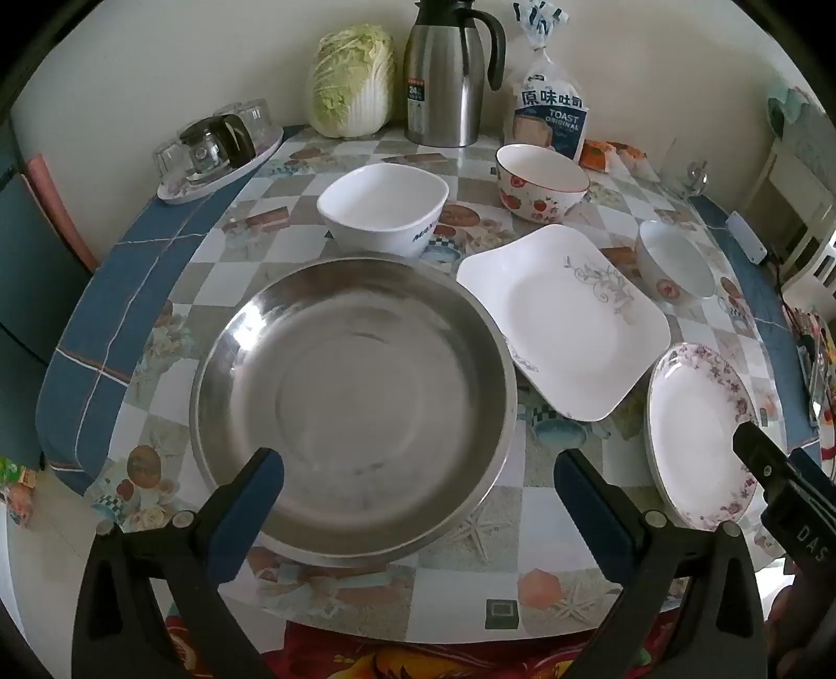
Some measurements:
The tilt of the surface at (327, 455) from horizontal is 0°.
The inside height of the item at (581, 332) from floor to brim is 24 mm.
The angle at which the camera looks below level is 58°.
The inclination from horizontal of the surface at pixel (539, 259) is 32°.
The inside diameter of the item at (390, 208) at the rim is 107 mm.
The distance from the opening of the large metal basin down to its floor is 31 mm.
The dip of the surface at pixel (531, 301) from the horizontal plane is 1°.
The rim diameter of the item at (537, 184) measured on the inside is 107 mm.
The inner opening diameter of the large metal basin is 223 mm.
